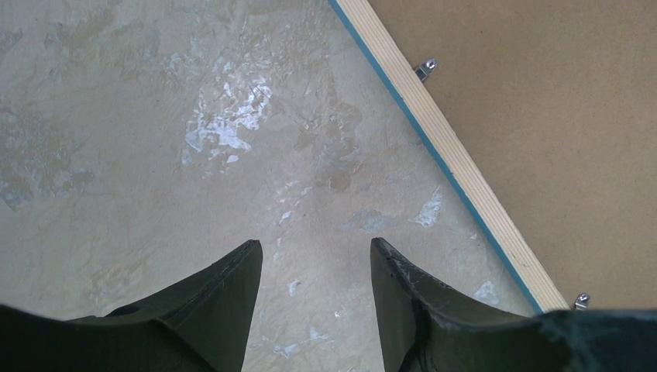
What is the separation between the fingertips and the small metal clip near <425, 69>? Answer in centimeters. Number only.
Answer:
13.2
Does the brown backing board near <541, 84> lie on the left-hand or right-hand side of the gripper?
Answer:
right
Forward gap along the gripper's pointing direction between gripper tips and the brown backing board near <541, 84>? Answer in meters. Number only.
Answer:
0.101
